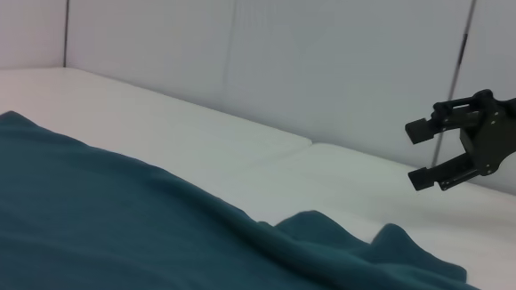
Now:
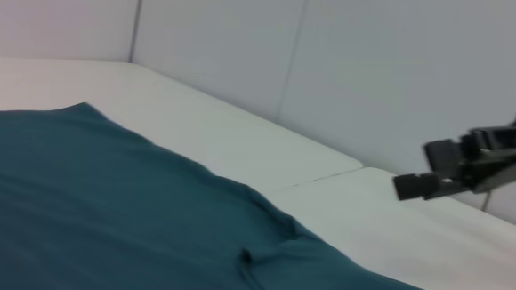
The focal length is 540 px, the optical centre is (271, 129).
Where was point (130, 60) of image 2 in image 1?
[64, 65]
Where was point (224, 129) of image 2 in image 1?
[166, 122]
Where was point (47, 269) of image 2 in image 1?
out of view
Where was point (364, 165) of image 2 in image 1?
[313, 142]
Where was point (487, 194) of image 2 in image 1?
[436, 155]
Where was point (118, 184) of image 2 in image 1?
[47, 190]
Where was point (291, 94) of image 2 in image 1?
[233, 80]
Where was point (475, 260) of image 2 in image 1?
[426, 220]
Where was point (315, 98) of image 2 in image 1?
[257, 81]
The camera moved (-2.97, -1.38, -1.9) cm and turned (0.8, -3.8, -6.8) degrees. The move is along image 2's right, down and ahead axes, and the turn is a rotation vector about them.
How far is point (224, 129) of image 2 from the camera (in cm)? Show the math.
Match in image 1: (166, 122)
Lens distortion: small
With the camera's turn undone = (166, 122) rotated by (-0.8, 3.8, 6.8) degrees = (204, 119)
Disparity in x = 204 - 224 = -20 px
Pixels from centre = 204 - 271 = -67 px
Depth = (focal length * move right - pixels from centre * move ahead) / disparity = (540 * (-2.97) - (-67) * (-1.9)) / (-20) = (-1603.8 - 127.3) / (-20) = -1731.1 / (-20) = 86.6 cm
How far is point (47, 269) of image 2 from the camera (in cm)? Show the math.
Match in image 1: out of view, so can't triangulate
Depth by eye ≈ 39.4 cm
